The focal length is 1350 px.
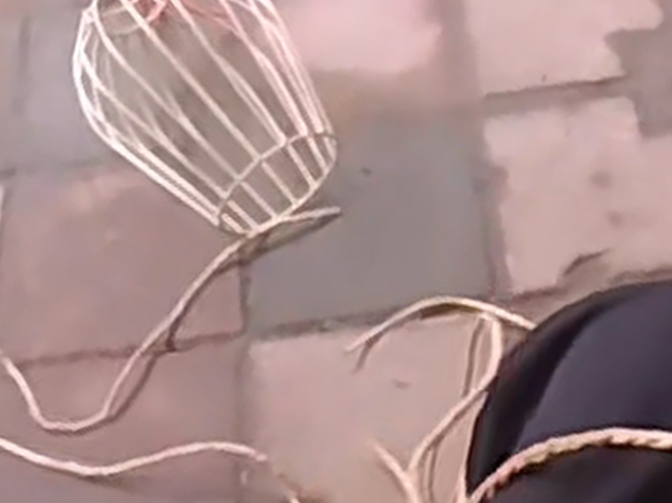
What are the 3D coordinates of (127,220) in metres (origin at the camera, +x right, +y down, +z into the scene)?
(-0.178, -0.027, 1.175)

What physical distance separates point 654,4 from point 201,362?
1.775ft

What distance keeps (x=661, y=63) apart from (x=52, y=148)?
0.563 meters

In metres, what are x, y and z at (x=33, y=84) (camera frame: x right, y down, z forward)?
(-0.287, -0.160, 1.299)

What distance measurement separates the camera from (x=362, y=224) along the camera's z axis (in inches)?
44.57

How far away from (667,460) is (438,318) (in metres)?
0.603

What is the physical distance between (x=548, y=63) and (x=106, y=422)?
0.502 m

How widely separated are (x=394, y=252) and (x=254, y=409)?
0.584ft

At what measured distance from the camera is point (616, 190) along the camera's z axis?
1.117 metres

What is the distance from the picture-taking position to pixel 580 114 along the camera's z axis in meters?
1.176

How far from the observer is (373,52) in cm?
123.1

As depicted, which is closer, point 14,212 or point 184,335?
point 184,335

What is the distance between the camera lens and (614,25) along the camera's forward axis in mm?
1228

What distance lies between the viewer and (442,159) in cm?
115.4

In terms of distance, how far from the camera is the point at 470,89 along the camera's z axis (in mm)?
1201

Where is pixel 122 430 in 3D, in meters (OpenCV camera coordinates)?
(-0.161, 0.135, 1.041)

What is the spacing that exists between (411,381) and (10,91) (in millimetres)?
522

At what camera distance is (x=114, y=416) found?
104.8 centimetres

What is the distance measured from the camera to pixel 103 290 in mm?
1129
